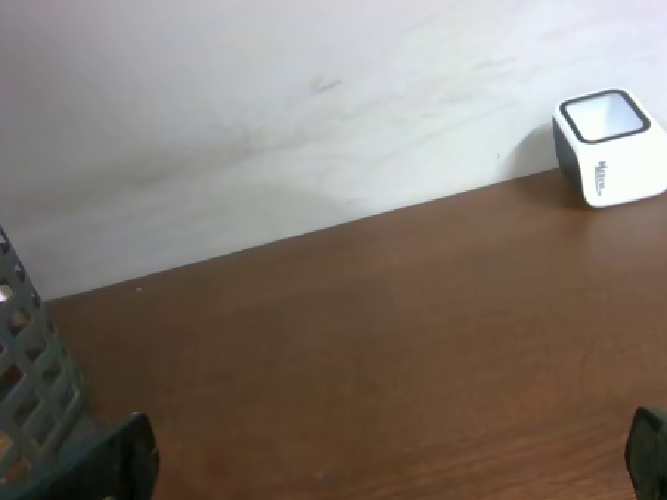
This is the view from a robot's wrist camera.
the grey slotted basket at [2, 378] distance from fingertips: 350mm.
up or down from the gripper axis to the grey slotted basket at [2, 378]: Down.
